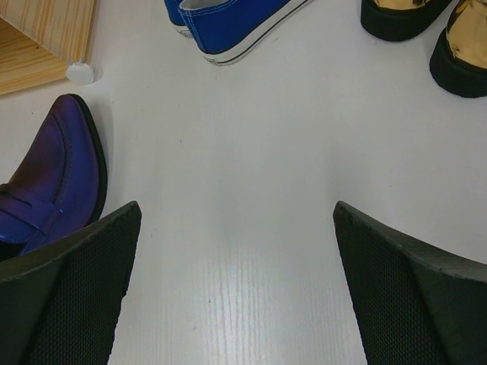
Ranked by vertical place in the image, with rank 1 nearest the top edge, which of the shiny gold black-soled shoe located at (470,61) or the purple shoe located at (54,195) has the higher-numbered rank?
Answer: The purple shoe
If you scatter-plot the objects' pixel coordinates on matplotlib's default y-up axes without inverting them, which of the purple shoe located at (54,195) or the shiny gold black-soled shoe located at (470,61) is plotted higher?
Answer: The purple shoe
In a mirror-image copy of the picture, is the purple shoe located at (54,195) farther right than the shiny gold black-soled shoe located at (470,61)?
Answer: Yes
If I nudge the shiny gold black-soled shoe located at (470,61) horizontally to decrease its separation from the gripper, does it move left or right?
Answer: Left
